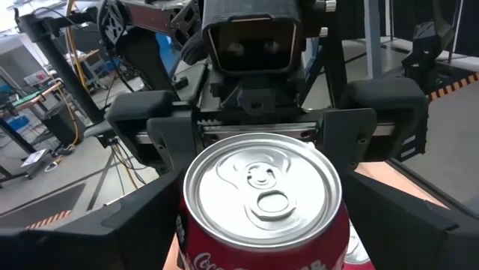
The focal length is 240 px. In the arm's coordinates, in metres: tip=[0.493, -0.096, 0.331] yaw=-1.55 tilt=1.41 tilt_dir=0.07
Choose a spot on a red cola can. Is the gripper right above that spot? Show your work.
Red cola can: at (263, 220)
Where the gripper would land: (264, 179)
Offset right in the picture ≈ 0.001 m
Offset up in the picture ≈ -0.034 m
Picture right, in the arm's axes = (cos(yaw), sin(yaw)) = (cos(-1.55), sin(-1.55)) = (0.021, -1.000)
Picture up, in the arm's axes = (-sin(yaw), cos(yaw)) = (1.000, 0.021)
Move = offset right · picture right + offset up · picture up = 0.001 · (0.021, -1.000) + (-0.034) · (1.000, 0.021) = (-0.034, -0.002) m
New position = tip + move = (0.493, -0.096) + (-0.034, -0.002) = (0.459, -0.098) m
Length of the move = √((-0.034)² + (-0.002)²) = 0.034 m
Lined up (within 0.02 m)? 0.034 ≥ 0.02, so no
